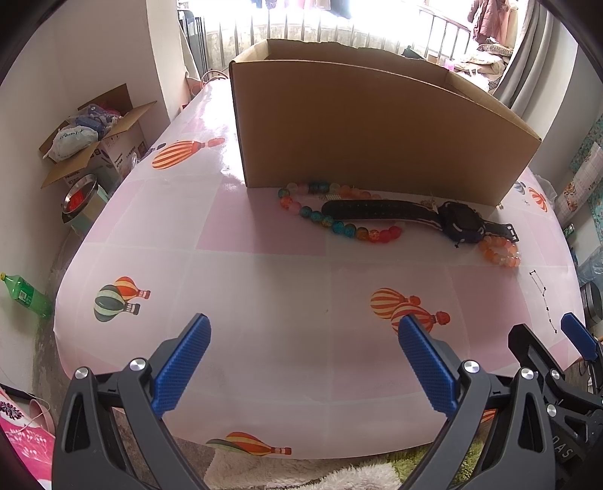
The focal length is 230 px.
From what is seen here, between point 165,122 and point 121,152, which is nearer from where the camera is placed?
point 121,152

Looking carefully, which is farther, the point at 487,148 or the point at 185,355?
the point at 487,148

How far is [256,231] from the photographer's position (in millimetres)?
170

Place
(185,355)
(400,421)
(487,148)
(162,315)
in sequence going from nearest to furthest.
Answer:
(185,355) < (400,421) < (162,315) < (487,148)

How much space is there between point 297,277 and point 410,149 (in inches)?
5.43

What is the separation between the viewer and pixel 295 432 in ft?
0.33

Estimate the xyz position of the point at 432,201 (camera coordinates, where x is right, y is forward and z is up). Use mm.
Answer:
(124, 190, 50)

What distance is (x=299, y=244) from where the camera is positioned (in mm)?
165

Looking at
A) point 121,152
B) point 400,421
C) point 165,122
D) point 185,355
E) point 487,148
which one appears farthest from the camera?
point 165,122

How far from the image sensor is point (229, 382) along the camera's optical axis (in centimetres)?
11.3

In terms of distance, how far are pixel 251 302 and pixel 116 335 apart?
10.6cm

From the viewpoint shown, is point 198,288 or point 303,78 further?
point 198,288

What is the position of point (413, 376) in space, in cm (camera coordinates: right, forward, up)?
(7.0, 11.8, -7.5)

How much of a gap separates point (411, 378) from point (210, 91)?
528mm

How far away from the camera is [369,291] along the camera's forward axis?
14.8 cm

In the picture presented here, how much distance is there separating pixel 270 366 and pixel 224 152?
21.6 cm

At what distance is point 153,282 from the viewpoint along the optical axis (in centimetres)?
14.3

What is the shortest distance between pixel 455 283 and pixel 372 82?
159mm

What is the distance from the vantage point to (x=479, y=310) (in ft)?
0.46

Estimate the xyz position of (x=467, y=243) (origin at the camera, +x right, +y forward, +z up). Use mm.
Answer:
(153, 175, 10)

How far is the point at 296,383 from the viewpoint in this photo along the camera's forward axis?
11.6cm

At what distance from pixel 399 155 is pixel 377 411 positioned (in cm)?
18.6

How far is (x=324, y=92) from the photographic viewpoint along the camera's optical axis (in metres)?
0.12
